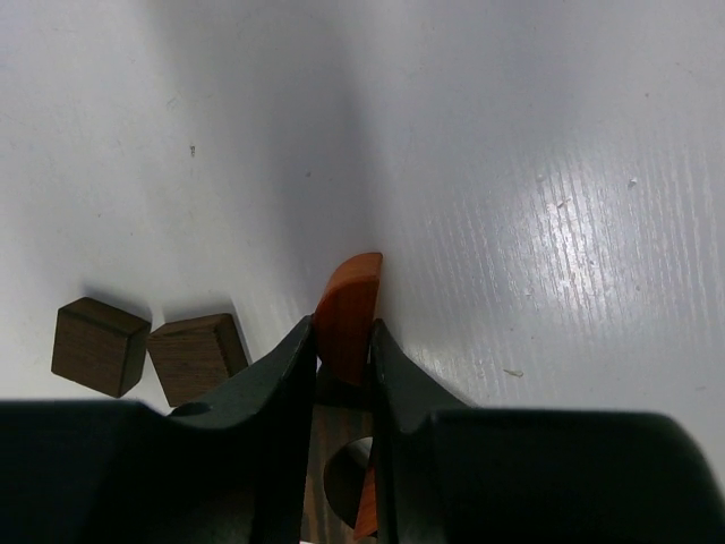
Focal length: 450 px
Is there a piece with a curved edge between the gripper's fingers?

Yes, a piece with a curved edge is between the fingers.

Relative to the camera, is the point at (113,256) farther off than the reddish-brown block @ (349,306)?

Yes

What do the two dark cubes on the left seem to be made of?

They seem to be made of wood.

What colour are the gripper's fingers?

The gripper's fingers are black.

